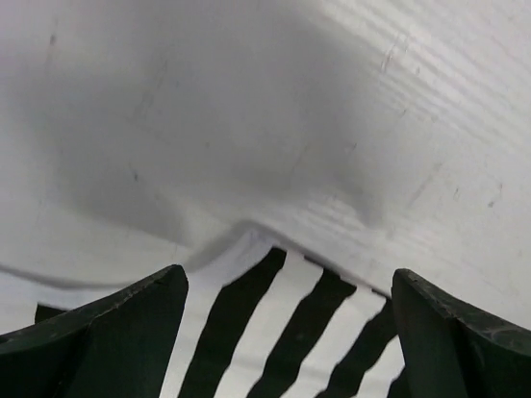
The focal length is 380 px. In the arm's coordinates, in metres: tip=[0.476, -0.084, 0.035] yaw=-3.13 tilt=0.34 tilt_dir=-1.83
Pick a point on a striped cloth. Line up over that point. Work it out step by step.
Striped cloth: at (285, 372)
Going straight down, the gripper lands at: (284, 248)
Error right in the image ~ -0.002 m
Error up in the image ~ -0.088 m
Image right, in the arm's axes = (cos(yaw), sin(yaw)) = (cos(-3.13), sin(-3.13)) = (-1.000, -0.012)
Image up, in the arm's axes = (-sin(yaw), cos(yaw)) = (0.012, -1.000)
Move = error right * image right + error up * image up = -0.002 * (-1.000, -0.012) + (-0.088) * (0.012, -1.000) = (0.001, 0.088) m
Target = tip + move = (0.476, -0.084) + (0.001, 0.088) = (0.477, 0.004) m
Distance to move = sqrt(0.001**2 + 0.088**2) = 0.088 m
Lined up to begin with (within 0.02 m)? 0.088 >= 0.02, so no
